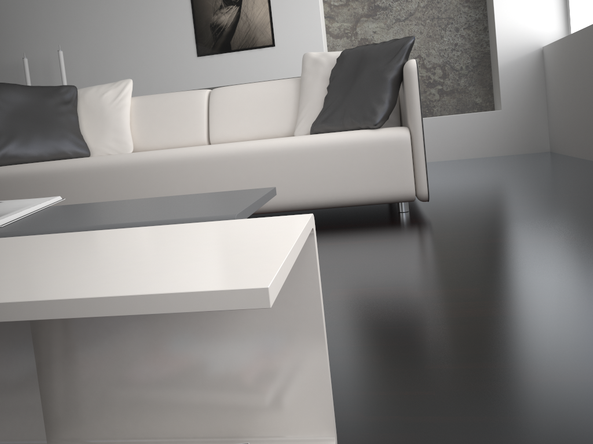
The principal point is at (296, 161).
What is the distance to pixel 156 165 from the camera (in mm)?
2295

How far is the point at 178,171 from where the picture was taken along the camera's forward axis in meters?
2.28

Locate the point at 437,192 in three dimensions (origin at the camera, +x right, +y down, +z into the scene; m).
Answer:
(0.75, 0.17, 2.71)

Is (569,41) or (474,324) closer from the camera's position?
(474,324)

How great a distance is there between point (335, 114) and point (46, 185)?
1399mm

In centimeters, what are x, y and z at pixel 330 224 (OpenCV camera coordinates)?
(15, 27, 216)

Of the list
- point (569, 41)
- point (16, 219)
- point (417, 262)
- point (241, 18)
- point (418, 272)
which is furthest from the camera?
point (241, 18)

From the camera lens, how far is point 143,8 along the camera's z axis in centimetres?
480

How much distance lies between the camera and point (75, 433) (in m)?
0.71

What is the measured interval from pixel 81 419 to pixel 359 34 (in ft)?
14.4

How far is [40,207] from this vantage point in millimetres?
1015

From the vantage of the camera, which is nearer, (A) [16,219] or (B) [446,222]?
(A) [16,219]

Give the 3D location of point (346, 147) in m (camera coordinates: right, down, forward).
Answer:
(0.21, -0.06, 2.17)

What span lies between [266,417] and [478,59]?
4419mm

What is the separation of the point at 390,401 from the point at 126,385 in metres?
0.38

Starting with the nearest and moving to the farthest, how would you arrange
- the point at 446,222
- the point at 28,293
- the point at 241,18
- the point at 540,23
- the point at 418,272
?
the point at 28,293 < the point at 418,272 < the point at 446,222 < the point at 540,23 < the point at 241,18

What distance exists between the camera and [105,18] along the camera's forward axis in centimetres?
488

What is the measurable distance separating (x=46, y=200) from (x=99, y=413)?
522mm

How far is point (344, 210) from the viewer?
2.48 meters

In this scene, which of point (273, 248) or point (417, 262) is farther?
point (417, 262)

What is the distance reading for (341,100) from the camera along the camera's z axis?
246 centimetres

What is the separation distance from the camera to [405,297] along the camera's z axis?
1.20 meters

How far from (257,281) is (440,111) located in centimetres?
452
